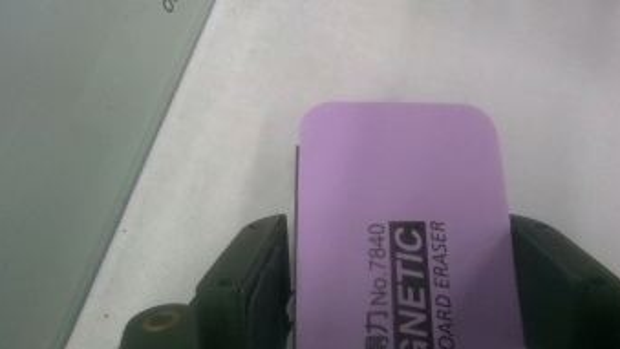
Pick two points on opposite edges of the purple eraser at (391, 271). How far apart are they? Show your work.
Actual size ~ 4.3 cm
Opposite edges: (297, 271), (513, 271)
Apparent size = 513 - 297 = 216 px
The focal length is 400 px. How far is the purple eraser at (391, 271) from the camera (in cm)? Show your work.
Depth = focal length * actual size / apparent size = 400 * 4.3 / 216 = 8.0 cm
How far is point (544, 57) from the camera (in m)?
0.145
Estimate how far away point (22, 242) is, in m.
0.092
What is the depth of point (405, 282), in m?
0.077
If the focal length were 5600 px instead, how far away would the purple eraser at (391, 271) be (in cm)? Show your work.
Depth = focal length * actual size / apparent size = 5600 * 4.3 / 216 = 111.5 cm
